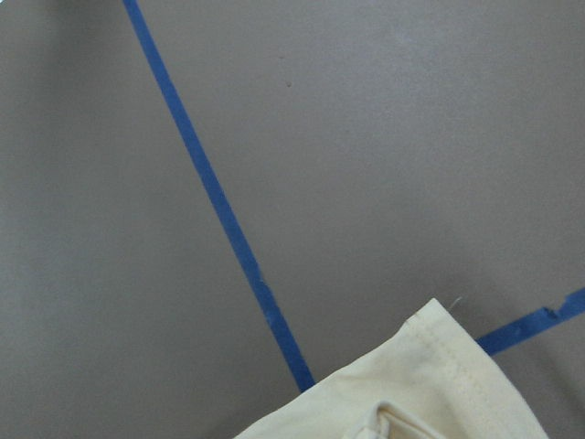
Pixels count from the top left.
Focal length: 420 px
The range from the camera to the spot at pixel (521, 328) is 0.208m.
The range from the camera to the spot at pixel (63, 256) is 0.293m.
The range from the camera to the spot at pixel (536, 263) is 0.212m.
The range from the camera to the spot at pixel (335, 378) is 0.221m.
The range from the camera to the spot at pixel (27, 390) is 0.280m.
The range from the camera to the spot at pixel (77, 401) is 0.268m.
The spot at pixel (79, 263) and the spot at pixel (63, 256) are 0.015m apart.
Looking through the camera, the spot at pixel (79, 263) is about 0.288m away.
